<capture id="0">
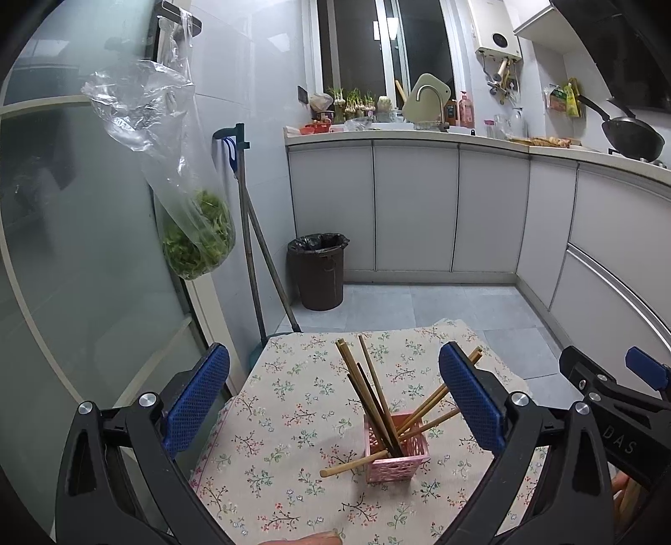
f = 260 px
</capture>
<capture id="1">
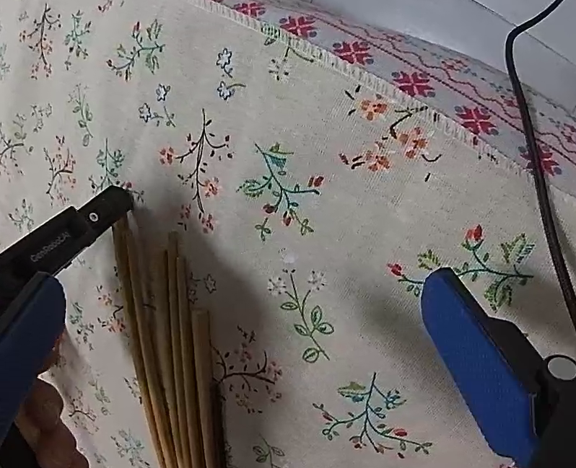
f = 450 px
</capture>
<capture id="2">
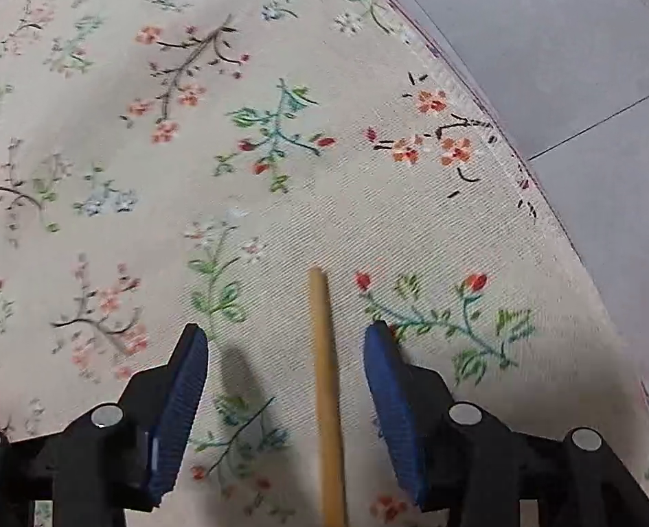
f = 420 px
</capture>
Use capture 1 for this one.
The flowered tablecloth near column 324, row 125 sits 0.173 metres from the camera.
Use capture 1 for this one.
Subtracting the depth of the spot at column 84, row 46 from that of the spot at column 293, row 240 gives -0.068 metres.
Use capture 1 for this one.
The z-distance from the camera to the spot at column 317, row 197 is 0.183 metres.
